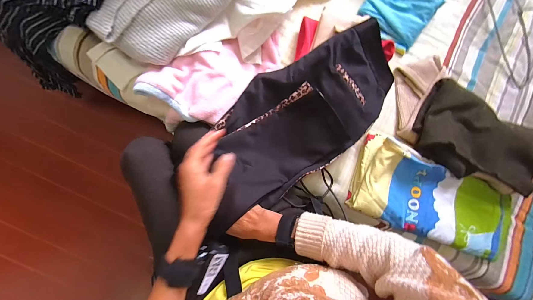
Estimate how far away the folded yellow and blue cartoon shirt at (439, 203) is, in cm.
53.6
